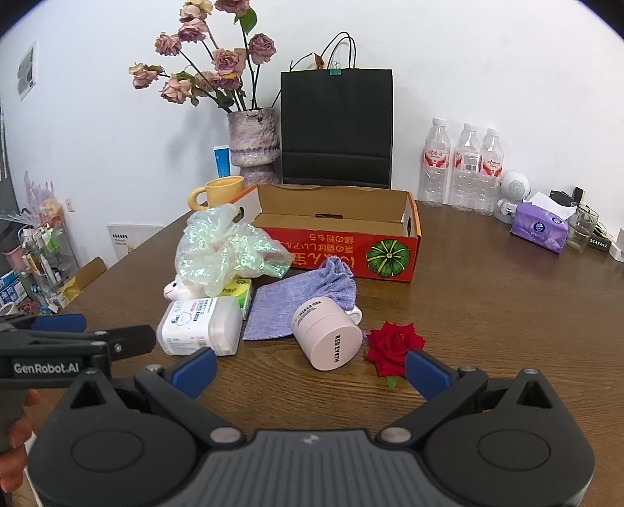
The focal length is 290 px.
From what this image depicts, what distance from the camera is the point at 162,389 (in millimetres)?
71

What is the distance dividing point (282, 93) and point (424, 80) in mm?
342

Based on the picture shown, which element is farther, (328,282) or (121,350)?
(328,282)

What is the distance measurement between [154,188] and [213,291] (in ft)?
2.897

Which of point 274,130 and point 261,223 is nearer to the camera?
point 261,223

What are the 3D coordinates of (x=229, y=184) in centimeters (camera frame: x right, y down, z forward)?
(-18.4, -21.5, 60.0)

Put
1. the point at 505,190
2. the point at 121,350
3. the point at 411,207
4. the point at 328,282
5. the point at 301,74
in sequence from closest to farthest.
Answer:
the point at 121,350 < the point at 328,282 < the point at 411,207 < the point at 301,74 < the point at 505,190

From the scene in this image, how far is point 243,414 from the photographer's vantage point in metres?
0.236

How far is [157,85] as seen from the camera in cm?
70.8

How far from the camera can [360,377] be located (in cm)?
26.8

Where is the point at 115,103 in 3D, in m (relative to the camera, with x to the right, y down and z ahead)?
(-0.771, -0.699, 0.773)

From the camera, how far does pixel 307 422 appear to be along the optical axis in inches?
9.02

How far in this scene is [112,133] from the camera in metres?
0.853

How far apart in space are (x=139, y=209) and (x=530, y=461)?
1.293 metres

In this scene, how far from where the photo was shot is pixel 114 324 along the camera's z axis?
337 mm

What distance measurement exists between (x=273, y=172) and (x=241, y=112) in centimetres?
18.6

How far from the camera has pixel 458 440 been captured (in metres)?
0.050
